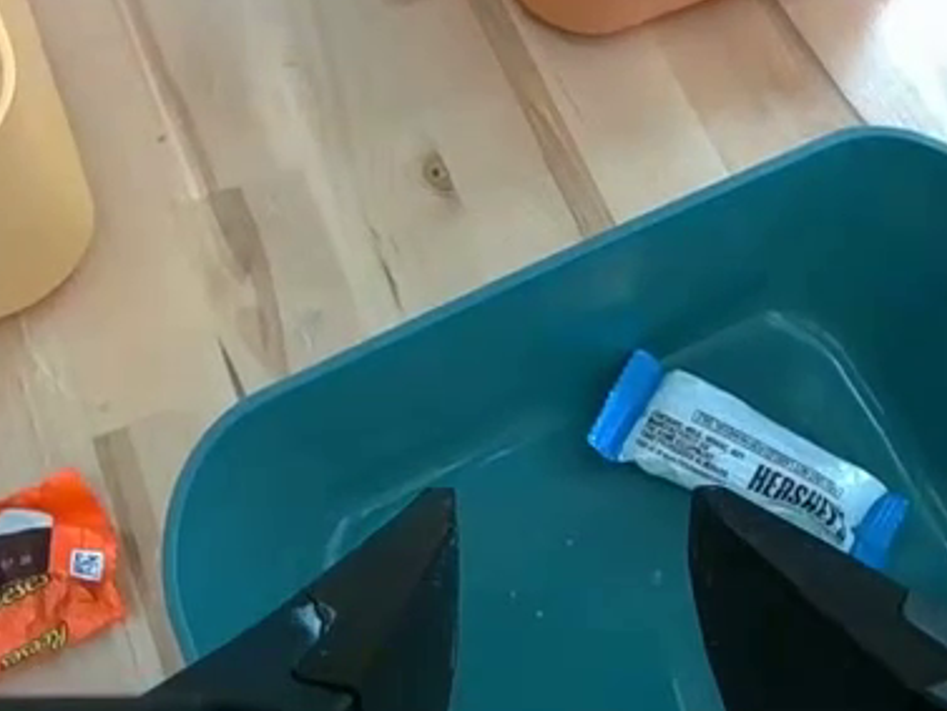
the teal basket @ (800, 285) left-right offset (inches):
right 3
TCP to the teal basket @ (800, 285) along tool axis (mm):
142
